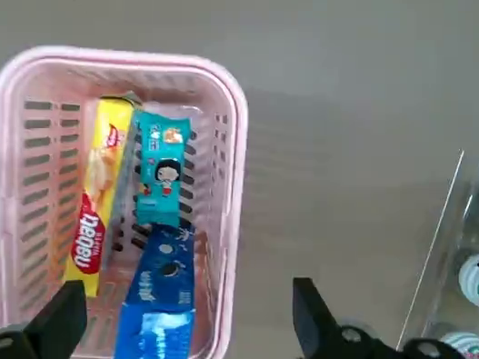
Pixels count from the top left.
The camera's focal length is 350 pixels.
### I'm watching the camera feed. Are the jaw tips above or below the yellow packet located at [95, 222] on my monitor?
below

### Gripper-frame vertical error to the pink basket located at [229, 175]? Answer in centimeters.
up 2.6 cm

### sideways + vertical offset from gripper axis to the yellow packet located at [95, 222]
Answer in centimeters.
left 10.4 cm; down 2.8 cm

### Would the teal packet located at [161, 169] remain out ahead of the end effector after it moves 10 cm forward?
yep

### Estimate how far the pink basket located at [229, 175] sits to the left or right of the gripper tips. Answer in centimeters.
right 2.2 cm

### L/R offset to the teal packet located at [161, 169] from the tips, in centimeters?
left 4.9 cm

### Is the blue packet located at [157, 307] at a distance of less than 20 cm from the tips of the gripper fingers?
yep

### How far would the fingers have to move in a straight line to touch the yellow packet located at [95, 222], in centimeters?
about 20.9 cm

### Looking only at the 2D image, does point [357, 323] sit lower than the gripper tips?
yep

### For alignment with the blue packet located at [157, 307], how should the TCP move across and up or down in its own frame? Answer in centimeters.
left 3.3 cm; down 7.0 cm

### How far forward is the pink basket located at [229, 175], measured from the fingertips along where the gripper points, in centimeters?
about 12.7 cm

